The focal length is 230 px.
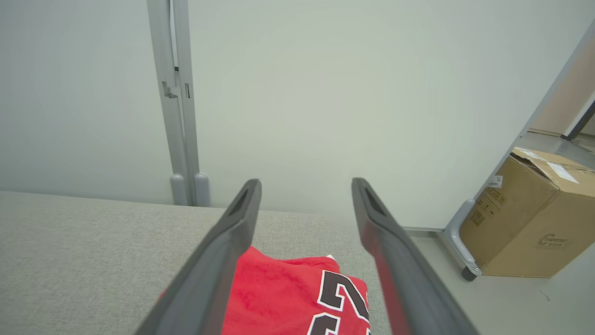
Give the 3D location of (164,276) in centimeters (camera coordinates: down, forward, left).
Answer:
(13.0, 26.3, 15.6)

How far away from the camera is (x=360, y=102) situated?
0.463 m

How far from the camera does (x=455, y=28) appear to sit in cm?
39.3

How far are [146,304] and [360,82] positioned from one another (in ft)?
1.526

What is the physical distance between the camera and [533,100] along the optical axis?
46.4 centimetres

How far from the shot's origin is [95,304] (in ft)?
0.735

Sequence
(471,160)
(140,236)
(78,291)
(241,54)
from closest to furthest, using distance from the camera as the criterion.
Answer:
(78,291) → (140,236) → (241,54) → (471,160)

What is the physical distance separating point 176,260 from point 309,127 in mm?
337

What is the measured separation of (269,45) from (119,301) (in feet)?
1.371

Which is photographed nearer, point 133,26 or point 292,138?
point 133,26

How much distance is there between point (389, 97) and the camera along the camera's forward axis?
0.458 m

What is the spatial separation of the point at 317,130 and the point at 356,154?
110mm

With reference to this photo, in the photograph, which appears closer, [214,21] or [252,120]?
[214,21]

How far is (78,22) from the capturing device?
1.141 feet

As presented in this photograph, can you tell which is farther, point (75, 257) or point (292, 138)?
point (292, 138)

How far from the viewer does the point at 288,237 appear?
0.363 metres

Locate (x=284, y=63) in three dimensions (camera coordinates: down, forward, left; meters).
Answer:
(-0.186, 0.419, 0.023)

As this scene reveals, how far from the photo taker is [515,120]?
19.14 inches

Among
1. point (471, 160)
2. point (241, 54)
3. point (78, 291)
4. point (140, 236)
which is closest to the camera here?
point (78, 291)

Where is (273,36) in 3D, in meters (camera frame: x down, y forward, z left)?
(-0.224, 0.396, 0.042)

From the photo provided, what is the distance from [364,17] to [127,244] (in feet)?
1.619

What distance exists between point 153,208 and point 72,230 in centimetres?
9.9

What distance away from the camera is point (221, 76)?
43.0 centimetres
